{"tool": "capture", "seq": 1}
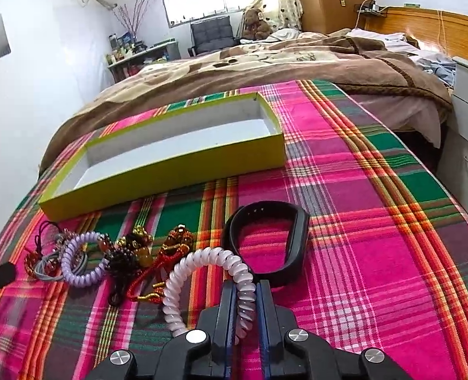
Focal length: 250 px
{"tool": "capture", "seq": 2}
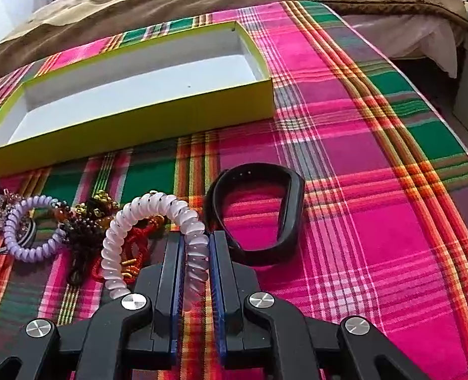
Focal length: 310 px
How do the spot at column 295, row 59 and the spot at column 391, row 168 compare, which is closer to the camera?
The spot at column 391, row 168
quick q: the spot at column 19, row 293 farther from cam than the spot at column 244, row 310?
Yep
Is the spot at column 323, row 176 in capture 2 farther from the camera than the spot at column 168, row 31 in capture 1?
Nope
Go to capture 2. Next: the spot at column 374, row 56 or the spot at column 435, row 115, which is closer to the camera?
The spot at column 435, row 115
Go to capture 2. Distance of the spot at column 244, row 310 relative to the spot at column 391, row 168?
About 151 mm
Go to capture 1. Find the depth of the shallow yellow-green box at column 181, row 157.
About 208 mm
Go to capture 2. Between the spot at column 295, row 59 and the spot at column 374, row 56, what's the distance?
About 86 mm
